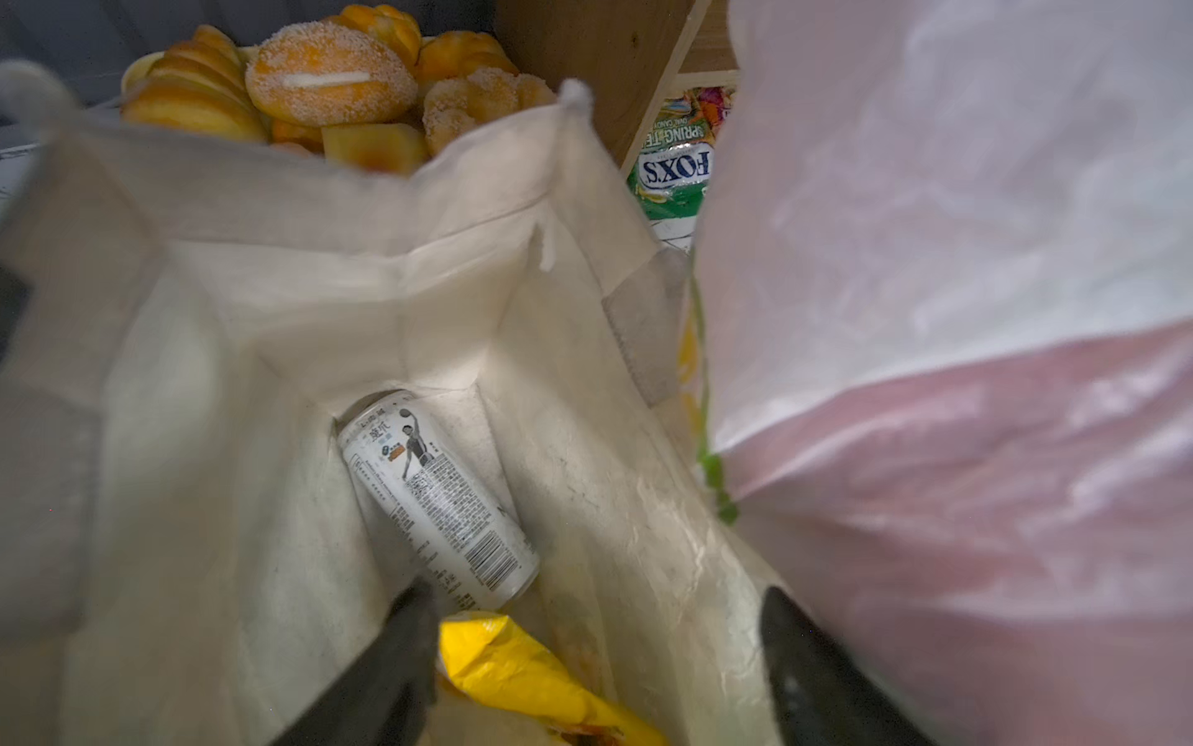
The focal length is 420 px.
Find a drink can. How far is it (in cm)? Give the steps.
Position in the image: (470, 542)
Edge pixels: (364, 409), (512, 597)
Span in pixels = √((512 − 364)² + (597 − 409)²) = 239 px
Actual span ≈ 14.0 cm
Depth = focal length × actual span ÷ span in pixels = 420 × 14.0 ÷ 239 = 24.6 cm
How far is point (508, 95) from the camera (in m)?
0.337
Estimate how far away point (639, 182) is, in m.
0.379
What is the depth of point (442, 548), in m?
0.248
